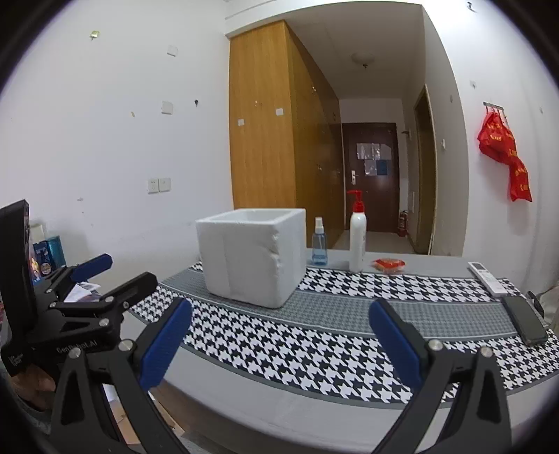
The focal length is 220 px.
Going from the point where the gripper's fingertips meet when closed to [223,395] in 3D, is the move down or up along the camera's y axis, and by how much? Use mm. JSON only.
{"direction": "down", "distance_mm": 149}

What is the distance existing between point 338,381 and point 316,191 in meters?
1.99

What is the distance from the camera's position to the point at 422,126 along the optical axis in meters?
2.03

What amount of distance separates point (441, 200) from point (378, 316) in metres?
2.06

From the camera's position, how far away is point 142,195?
104.2 cm

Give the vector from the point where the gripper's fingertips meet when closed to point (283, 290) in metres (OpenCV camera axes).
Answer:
(0.007, 0.061, 0.255)

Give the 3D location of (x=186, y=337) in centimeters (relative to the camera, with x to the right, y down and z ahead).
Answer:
(-15.2, 16.3, 29.8)

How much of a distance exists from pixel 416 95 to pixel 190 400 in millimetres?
3174

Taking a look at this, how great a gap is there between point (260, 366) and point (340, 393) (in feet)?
0.36

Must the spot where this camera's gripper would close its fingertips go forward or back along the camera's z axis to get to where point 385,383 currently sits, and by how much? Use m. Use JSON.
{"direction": "forward", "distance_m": 0.060}

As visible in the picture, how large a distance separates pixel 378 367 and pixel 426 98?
2.58 meters

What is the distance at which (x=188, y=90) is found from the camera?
3.901ft

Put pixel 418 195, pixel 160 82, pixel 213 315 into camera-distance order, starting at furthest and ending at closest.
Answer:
pixel 418 195
pixel 160 82
pixel 213 315

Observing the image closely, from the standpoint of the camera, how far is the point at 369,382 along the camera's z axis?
19.6 centimetres

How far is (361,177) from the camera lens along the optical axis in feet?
11.83

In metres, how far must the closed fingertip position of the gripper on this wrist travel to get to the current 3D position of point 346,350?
0.20

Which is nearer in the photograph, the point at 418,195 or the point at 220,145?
the point at 220,145

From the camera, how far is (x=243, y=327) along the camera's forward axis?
0.33 metres

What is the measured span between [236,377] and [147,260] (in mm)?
1150

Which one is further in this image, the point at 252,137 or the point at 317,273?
the point at 252,137

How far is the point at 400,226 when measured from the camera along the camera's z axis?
331.9 centimetres

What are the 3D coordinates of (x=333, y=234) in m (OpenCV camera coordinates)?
(0.773, -0.039, 3.012)

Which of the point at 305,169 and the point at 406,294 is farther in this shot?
the point at 305,169

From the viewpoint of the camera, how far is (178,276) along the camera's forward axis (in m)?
0.54

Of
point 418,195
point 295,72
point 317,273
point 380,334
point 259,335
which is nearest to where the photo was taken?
point 380,334

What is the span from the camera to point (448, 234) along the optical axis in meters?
1.35

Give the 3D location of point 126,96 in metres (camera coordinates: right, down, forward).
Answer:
(-0.878, -0.810, 0.781)
